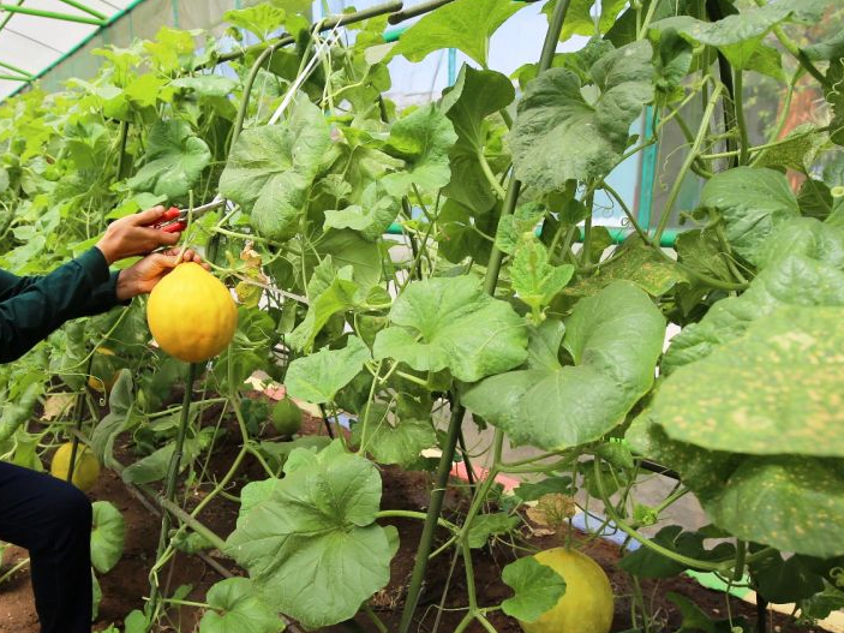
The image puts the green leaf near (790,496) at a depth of 0.665 m.
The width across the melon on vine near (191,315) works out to 0.152 m.
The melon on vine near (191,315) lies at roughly 1.326 m from the camera.
